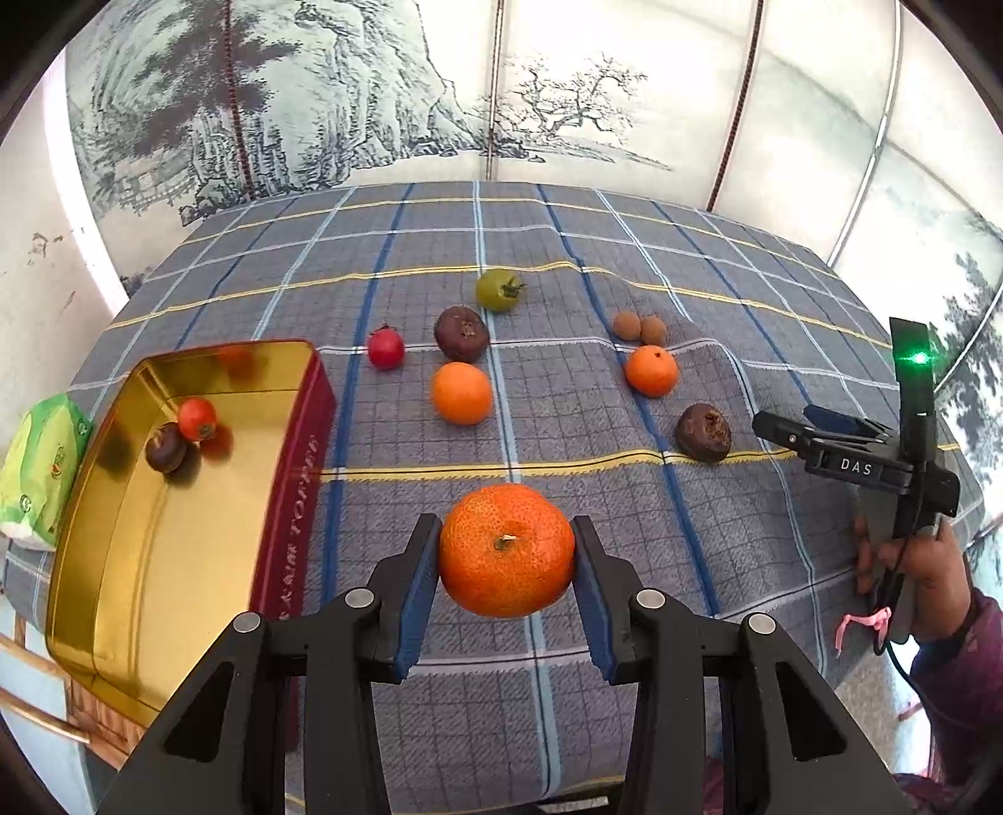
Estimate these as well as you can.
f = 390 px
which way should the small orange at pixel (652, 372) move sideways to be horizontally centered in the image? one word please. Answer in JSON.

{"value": "left"}

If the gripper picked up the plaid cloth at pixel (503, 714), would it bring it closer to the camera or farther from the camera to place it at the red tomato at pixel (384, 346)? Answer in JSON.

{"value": "farther"}

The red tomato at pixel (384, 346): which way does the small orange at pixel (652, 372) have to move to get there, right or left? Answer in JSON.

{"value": "left"}

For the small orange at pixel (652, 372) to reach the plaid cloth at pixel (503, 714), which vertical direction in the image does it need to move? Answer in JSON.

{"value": "down"}

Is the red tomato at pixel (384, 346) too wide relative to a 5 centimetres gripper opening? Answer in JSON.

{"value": false}

